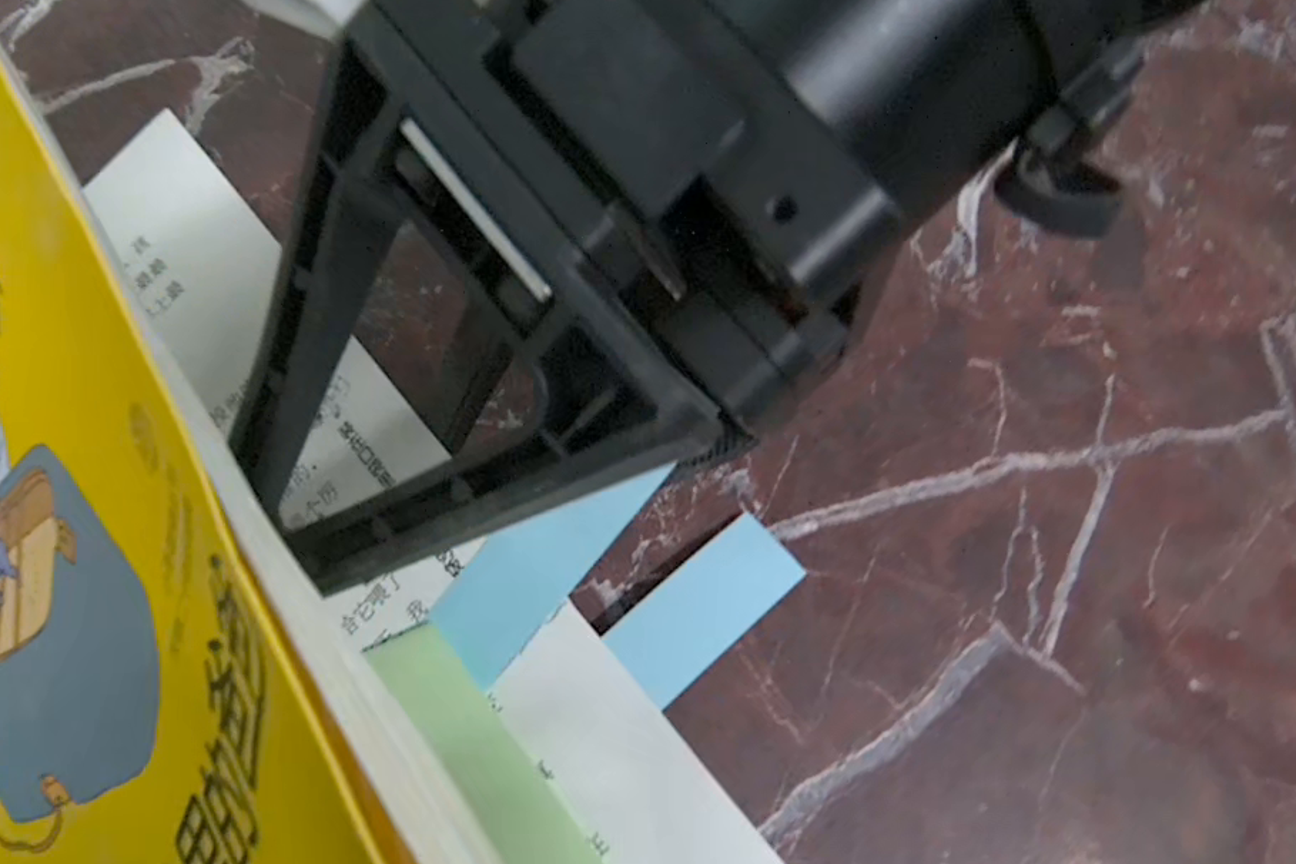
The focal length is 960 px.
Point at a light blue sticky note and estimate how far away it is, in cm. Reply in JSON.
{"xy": [733, 580], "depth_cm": 22.7}
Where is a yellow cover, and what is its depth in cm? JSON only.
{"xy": [12, 657], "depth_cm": 16.7}
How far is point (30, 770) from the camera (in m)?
0.166
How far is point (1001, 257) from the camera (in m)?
0.265
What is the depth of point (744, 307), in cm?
13.3
